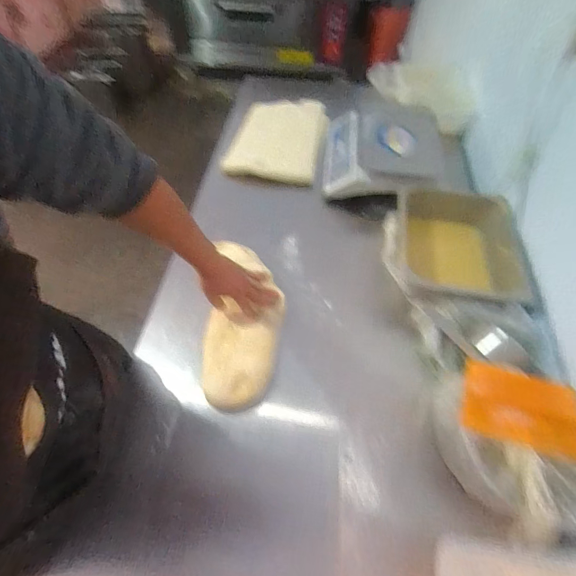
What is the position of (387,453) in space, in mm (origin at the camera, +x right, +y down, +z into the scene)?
(186, 309, 662)

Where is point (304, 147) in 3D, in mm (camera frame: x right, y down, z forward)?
(51, -451, 1072)

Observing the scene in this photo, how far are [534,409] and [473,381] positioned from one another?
9.0 centimetres

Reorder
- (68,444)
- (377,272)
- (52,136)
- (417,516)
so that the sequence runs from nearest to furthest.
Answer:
1. (52,136)
2. (68,444)
3. (417,516)
4. (377,272)

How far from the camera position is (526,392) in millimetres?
578

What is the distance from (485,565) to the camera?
21.04 inches

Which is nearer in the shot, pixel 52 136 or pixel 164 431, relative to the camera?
pixel 52 136

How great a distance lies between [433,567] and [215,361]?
48.6cm

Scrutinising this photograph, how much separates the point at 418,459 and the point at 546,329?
34.9cm

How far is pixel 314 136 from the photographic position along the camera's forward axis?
44.49 inches

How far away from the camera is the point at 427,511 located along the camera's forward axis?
1.954 feet

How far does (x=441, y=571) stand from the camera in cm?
54.6

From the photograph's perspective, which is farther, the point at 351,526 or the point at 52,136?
the point at 351,526

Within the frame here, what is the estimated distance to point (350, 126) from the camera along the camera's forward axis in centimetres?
109.8

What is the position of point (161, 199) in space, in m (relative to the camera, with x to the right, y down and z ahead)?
(-0.191, -0.135, 0.500)

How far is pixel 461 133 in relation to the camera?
1.195m

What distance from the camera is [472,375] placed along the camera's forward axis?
2.028 ft

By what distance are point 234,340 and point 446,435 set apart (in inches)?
16.67

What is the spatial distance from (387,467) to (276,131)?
103.5 centimetres

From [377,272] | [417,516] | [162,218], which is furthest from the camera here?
[377,272]

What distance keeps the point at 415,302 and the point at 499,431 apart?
11.85 inches

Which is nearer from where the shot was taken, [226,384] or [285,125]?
[226,384]

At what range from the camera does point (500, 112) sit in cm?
110.0
